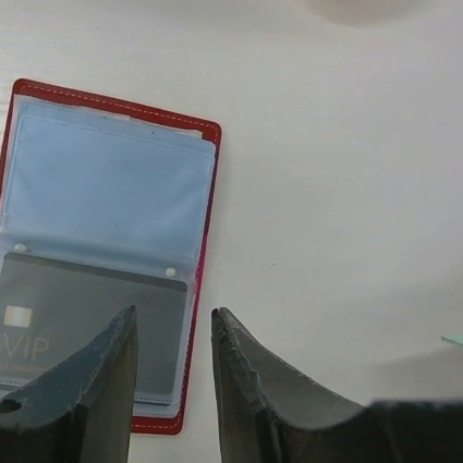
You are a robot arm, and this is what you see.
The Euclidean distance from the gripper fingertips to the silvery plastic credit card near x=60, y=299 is 8.0 centimeters.
